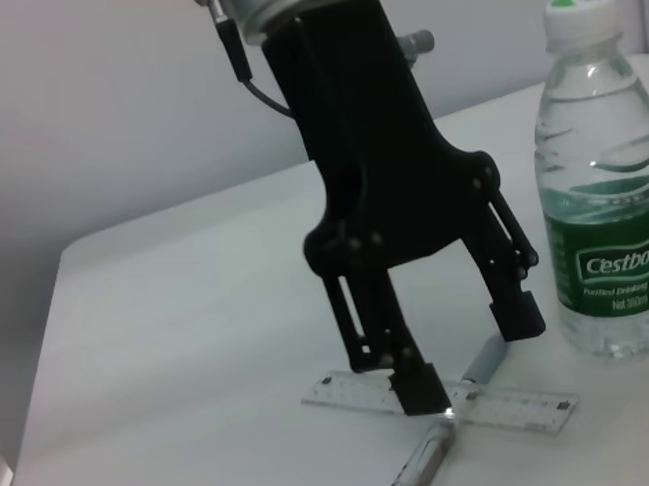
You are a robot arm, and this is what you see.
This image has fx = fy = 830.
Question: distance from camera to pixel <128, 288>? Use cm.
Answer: 67.2 centimetres

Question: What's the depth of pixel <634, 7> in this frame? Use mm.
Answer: 817 millimetres

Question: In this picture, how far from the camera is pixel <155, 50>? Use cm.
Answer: 76.7 centimetres

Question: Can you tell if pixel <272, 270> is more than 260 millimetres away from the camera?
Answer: Yes

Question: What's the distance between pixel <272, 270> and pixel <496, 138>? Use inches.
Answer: 9.9 inches

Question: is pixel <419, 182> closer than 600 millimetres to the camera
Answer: Yes

